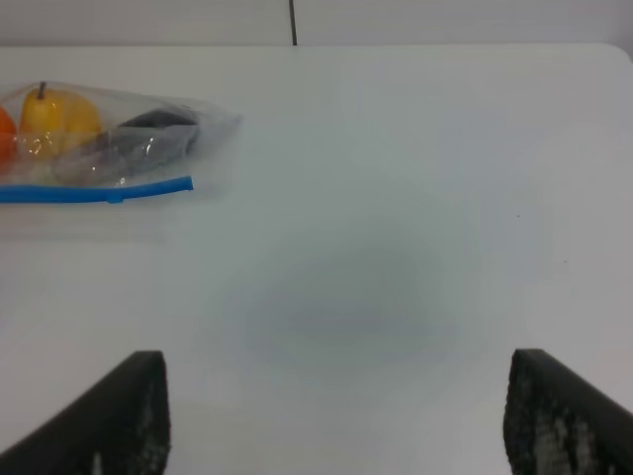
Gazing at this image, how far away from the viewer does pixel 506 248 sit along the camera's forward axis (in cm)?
47.4

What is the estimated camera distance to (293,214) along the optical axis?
504 millimetres

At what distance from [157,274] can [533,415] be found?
0.397 meters

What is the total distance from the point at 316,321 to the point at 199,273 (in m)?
0.102

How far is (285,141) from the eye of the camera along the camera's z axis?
0.566 meters

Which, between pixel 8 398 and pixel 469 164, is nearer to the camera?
pixel 8 398

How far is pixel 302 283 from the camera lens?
45.7 cm

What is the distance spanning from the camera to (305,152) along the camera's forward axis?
0.555 meters

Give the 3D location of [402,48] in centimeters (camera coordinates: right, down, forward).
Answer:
(9.1, -20.7, 66.3)

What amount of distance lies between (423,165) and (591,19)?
0.275 meters

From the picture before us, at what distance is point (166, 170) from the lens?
1.771 feet

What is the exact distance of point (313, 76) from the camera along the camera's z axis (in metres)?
0.634

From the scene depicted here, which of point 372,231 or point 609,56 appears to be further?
point 609,56

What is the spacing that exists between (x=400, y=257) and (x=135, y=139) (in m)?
0.249

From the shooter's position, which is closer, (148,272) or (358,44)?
(148,272)

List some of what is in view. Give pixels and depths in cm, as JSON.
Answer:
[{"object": "bag", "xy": [100, 143], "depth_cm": 52.1}]

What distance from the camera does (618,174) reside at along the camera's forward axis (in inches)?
20.72

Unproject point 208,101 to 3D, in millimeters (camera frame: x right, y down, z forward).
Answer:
(-112, -138, 610)
